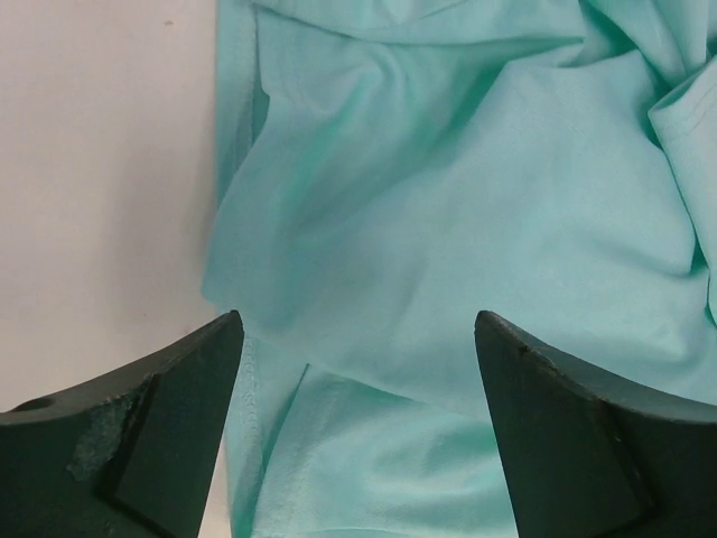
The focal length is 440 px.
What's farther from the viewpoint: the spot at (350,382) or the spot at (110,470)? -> The spot at (350,382).
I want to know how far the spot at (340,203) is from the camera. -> That's 7.2in.
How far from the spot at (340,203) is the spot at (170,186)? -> I get 2.7in.
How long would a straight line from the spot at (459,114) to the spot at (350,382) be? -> Around 5.0in, point to point.
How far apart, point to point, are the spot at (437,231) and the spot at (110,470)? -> That's roughly 5.8in.
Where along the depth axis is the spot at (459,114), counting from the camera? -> Around 7.6in.
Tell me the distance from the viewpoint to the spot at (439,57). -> Roughly 7.5in from the viewpoint.
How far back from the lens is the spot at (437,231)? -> I'd say 7.4in.
